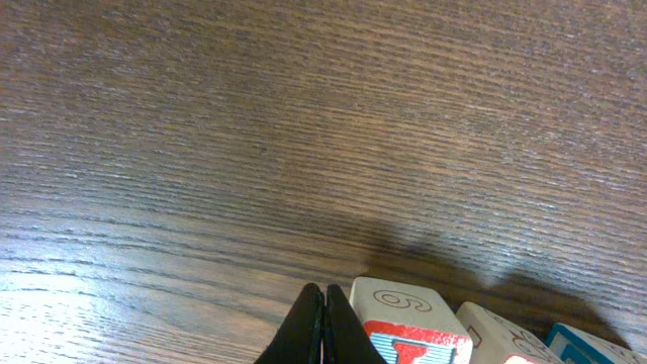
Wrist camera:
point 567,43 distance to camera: 11 centimeters
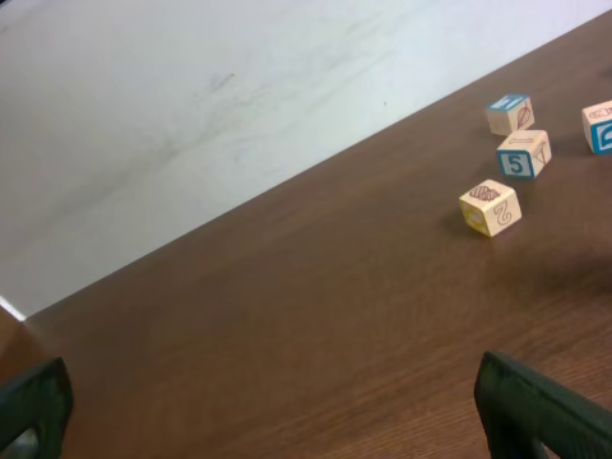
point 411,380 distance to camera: 28 centimeters
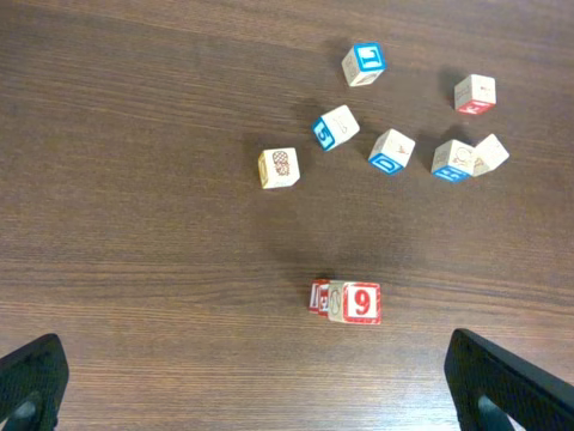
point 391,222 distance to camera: 42 centimeters
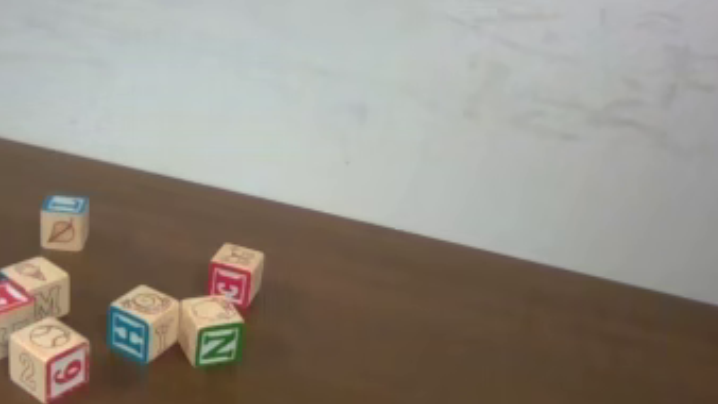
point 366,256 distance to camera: 57 centimeters
